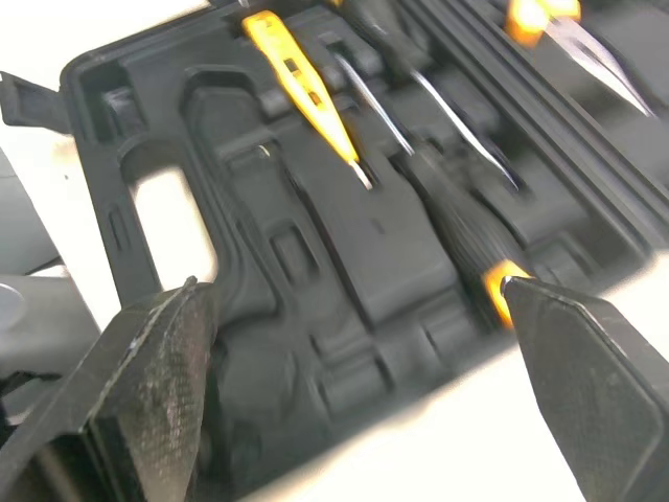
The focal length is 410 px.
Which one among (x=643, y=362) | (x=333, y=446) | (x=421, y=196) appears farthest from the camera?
(x=421, y=196)

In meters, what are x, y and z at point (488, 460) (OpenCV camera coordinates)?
(0.057, 0.077, 0.150)

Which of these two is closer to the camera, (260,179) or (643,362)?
(643,362)

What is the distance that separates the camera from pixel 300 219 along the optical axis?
0.181 meters

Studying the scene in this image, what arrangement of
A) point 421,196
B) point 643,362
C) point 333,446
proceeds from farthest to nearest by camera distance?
point 421,196
point 333,446
point 643,362

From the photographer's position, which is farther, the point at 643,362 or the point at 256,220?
the point at 256,220

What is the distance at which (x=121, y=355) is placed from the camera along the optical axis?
60 millimetres

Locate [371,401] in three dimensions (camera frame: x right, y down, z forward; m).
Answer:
(0.013, 0.054, 0.147)

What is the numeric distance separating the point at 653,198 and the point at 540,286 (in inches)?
4.42

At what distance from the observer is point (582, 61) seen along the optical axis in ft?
0.633

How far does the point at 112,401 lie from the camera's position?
5.3cm

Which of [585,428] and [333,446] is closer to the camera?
[585,428]

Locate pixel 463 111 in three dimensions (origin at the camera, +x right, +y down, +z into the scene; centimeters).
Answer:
(6.1, -6.6, 19.1)

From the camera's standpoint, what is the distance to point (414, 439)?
0.155 m

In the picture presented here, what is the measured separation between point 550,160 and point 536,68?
0.048 metres

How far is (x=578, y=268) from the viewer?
0.159 meters

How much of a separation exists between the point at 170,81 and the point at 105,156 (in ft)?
0.183

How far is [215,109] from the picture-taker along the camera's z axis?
0.698 ft

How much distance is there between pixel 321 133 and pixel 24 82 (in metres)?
0.137

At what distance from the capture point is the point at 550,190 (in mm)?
171

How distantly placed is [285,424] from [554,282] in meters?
0.114

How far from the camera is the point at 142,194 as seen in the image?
0.667 feet

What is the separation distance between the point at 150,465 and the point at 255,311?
96 mm
